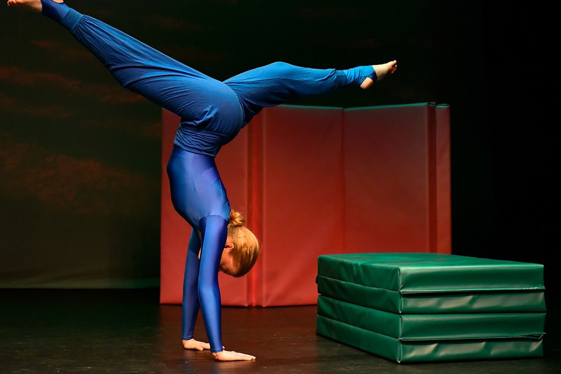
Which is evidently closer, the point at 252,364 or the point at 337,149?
the point at 252,364

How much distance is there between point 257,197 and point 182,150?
1.84m

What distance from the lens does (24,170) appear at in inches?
252

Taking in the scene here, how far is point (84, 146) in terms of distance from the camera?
6.49 metres

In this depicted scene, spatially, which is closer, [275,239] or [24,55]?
[275,239]

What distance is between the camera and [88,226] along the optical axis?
6.49m

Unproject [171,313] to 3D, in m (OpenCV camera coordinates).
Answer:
(-0.71, 0.82, 4.71)

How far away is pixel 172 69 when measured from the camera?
3146 mm

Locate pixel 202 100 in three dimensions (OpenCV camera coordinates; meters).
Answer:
(-0.34, -0.38, 3.14)

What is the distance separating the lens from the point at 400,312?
2.99m

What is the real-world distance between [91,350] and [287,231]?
6.55 ft

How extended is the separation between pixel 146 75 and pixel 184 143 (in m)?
0.34

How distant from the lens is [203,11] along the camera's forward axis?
666 cm

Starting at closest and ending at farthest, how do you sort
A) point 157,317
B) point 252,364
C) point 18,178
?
point 252,364 → point 157,317 → point 18,178

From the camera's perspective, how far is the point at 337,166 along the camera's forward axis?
518 cm

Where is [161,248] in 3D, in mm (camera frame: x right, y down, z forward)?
(-835, 433, 5044)

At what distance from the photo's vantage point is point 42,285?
635cm

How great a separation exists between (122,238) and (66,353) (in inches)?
130

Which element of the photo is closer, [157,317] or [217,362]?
[217,362]

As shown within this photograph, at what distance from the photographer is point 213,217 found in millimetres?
3084

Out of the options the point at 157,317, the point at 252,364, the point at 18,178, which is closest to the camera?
the point at 252,364

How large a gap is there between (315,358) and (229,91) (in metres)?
1.23

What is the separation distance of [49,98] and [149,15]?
118 cm
